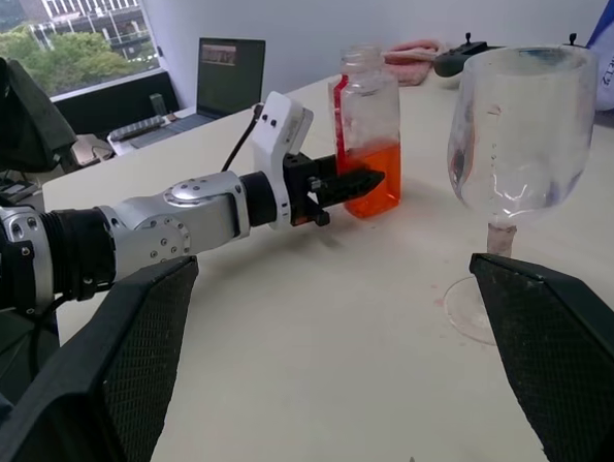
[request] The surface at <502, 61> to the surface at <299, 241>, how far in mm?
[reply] 237 mm.
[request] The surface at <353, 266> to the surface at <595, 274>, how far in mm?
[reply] 180 mm.
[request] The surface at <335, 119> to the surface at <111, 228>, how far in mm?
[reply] 209 mm.
